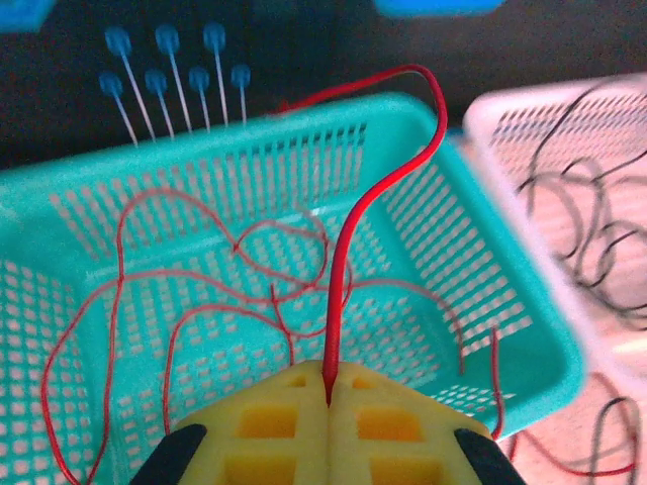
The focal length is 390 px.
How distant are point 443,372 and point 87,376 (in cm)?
28.0

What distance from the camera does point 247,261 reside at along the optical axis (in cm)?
35.8

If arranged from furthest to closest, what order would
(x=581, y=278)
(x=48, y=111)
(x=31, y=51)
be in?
1. (x=581, y=278)
2. (x=48, y=111)
3. (x=31, y=51)

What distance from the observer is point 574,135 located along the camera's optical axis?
413 millimetres

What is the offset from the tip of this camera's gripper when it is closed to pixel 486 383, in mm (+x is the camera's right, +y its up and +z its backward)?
(117, -68, -190)

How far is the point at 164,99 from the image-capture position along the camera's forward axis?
358mm

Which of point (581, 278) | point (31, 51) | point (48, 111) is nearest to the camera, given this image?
point (31, 51)

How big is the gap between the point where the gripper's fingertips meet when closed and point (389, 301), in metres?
0.271

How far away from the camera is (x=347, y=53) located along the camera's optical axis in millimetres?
358

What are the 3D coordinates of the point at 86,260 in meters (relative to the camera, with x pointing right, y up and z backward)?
(-0.197, -0.015, -0.324)

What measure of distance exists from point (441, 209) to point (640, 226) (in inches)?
10.61

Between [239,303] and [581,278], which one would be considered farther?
[581,278]

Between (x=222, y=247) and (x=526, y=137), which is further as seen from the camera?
(x=526, y=137)

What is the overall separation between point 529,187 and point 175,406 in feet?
1.346

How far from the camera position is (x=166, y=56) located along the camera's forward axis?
322mm

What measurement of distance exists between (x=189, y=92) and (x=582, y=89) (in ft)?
1.205

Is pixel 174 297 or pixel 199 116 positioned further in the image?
pixel 199 116

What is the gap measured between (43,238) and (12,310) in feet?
0.192

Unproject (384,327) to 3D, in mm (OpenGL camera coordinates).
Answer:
(54, -76, -346)

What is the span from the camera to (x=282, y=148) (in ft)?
1.055

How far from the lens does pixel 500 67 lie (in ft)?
1.355

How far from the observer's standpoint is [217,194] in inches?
13.06

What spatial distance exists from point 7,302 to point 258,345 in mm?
173

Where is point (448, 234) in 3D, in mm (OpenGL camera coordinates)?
(102, 6, -322)

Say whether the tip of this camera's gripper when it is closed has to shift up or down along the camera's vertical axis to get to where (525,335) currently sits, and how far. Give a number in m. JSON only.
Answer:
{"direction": "down", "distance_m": 0.031}

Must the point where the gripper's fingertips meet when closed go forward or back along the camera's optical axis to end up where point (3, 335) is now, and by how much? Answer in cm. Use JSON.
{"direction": "forward", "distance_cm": 14.2}

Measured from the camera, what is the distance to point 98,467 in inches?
10.47
